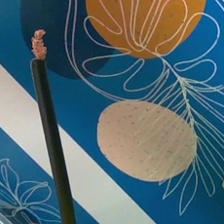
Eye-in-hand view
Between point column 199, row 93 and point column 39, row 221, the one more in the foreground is point column 199, row 93.
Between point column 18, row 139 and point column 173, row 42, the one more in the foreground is point column 173, row 42.
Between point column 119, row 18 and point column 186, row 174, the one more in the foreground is point column 119, row 18.
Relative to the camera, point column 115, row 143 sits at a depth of 66.8 cm.
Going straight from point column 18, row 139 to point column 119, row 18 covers 34.3 cm.
